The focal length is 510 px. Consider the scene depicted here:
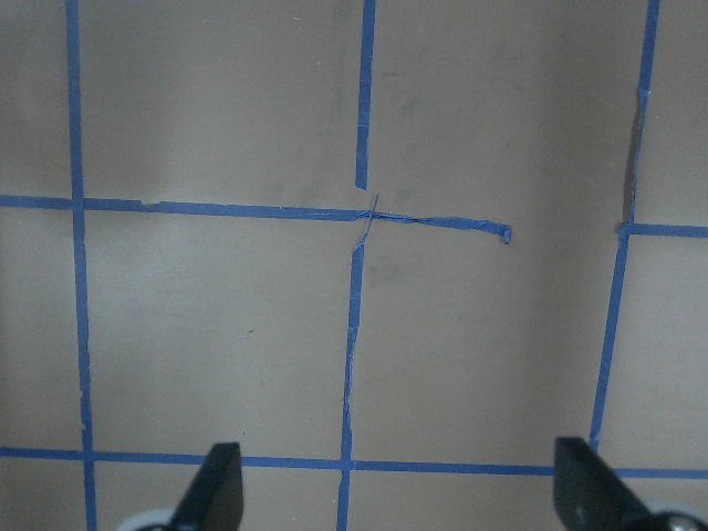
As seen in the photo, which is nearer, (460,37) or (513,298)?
(460,37)

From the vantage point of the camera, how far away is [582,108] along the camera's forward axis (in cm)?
43.8

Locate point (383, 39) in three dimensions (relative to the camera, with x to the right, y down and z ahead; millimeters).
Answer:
(23, -189, 425)

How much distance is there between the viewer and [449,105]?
43.6cm

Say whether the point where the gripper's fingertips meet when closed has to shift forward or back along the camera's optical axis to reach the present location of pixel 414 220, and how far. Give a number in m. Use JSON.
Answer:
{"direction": "forward", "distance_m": 0.292}

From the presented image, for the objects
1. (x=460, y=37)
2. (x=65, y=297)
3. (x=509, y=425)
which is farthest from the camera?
(x=509, y=425)

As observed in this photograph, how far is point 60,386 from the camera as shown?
18.59 inches

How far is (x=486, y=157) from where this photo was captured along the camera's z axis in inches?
17.47

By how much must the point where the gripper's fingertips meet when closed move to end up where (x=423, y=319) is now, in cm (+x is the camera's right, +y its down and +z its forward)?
(4.9, -1.1, 30.8)

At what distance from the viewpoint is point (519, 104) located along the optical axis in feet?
1.432

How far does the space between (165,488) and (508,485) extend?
0.331m

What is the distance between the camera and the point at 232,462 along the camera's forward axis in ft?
0.443

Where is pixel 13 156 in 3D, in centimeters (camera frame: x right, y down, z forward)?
(-29.1, -9.5, 43.6)

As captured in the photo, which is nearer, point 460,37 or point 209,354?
point 460,37

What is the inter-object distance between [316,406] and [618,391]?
28.5 cm

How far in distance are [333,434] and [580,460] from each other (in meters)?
0.381

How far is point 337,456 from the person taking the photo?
1.608ft

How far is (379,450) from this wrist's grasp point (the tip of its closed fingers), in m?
0.350

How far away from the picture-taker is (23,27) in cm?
41.8

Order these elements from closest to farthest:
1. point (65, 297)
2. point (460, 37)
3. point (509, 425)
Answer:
point (460, 37), point (65, 297), point (509, 425)

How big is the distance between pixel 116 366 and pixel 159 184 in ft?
0.567

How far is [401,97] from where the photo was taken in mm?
434

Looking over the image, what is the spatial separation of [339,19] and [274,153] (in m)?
0.121

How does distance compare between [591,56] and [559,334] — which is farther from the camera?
[559,334]

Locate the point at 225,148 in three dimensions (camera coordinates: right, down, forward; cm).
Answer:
(-11.1, -10.1, 43.8)

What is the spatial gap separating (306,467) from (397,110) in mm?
340

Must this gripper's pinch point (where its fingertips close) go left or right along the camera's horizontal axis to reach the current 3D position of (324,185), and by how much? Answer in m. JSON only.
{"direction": "left", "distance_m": 0.039}
